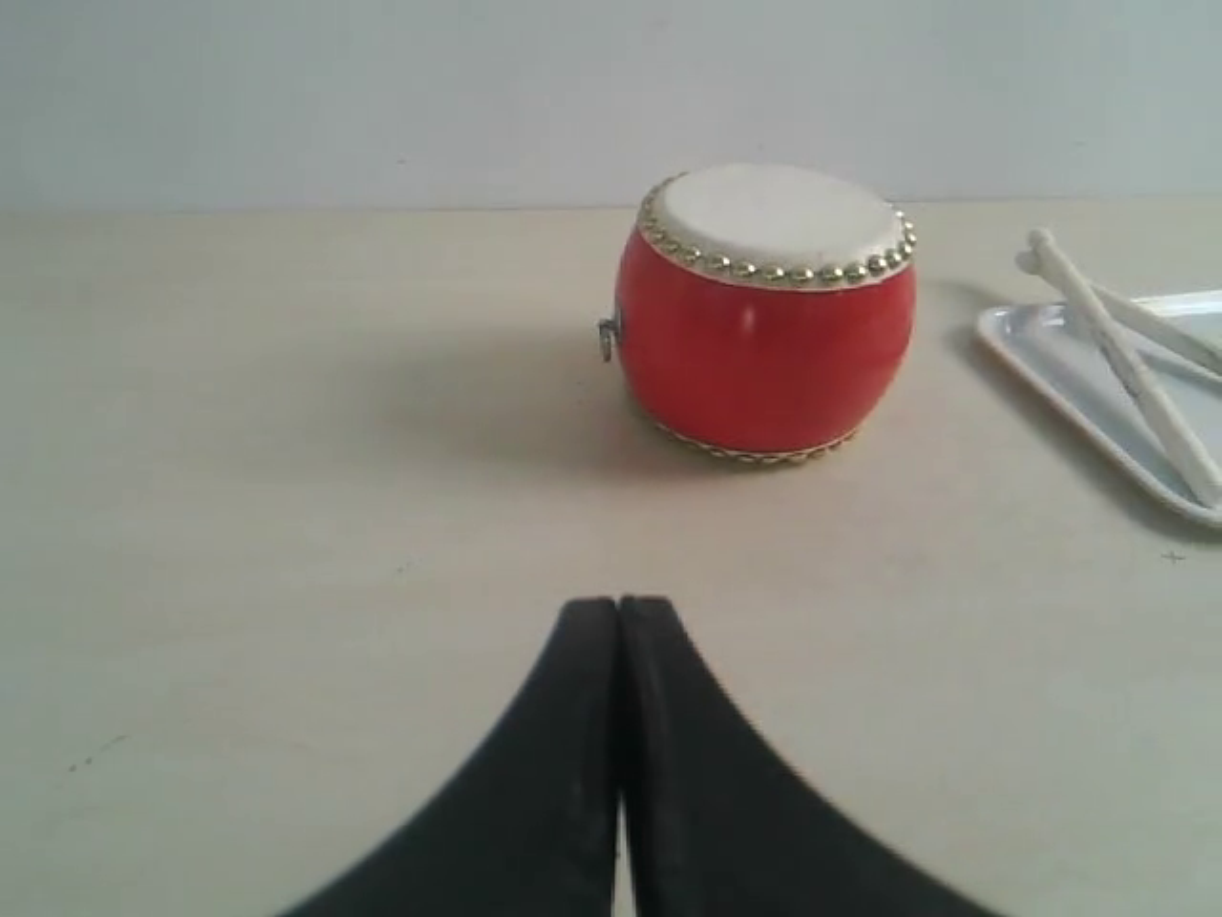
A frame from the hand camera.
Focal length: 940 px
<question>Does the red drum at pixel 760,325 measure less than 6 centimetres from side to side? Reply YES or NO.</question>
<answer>NO</answer>
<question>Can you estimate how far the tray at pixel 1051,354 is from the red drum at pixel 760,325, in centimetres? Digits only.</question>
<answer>23.5</answer>
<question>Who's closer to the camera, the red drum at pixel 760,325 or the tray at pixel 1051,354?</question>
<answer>red drum</answer>
